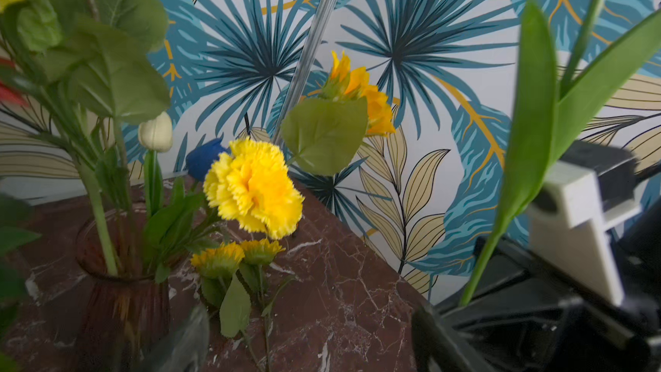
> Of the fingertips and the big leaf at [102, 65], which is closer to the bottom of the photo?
the fingertips
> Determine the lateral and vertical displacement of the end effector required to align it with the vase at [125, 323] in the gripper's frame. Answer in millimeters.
left by 197 millimeters, then down by 175 millimeters
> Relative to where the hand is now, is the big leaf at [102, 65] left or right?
left
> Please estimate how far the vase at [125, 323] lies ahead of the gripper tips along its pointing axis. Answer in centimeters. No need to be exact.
11 centimeters
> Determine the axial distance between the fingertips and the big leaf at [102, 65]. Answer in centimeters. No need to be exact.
11 centimeters
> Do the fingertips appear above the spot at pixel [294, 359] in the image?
yes
